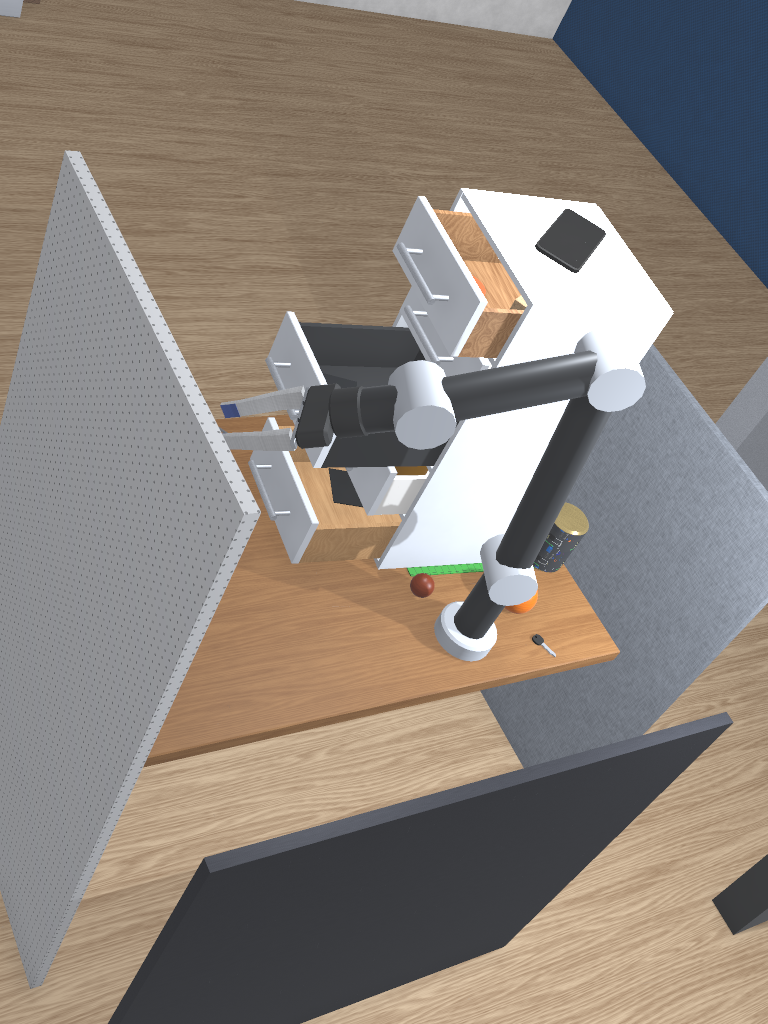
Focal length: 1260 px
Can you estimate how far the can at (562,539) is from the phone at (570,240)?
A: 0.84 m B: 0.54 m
B
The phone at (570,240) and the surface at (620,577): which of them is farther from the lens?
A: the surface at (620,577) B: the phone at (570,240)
A
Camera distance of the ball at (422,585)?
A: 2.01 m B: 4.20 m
A
